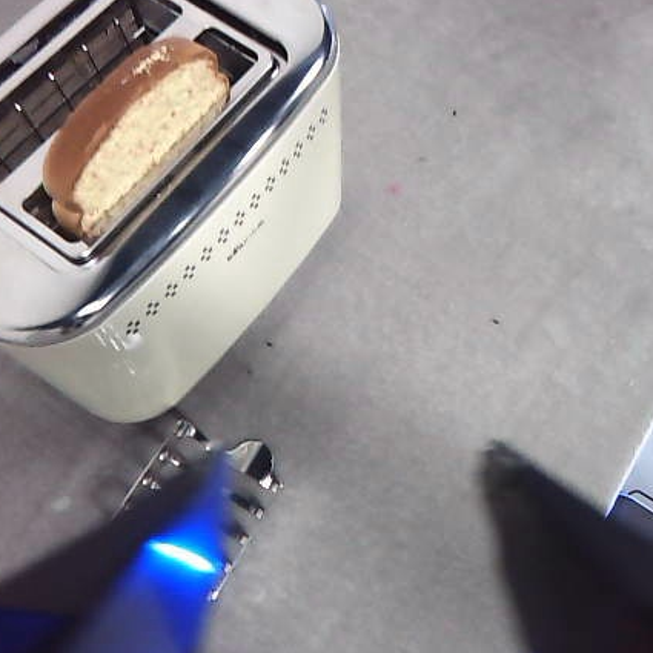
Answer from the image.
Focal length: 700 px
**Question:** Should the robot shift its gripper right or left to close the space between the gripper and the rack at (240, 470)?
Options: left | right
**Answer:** left

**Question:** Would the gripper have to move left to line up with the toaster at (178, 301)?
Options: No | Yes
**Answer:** Yes

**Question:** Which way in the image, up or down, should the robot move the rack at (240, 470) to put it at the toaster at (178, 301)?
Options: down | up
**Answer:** up

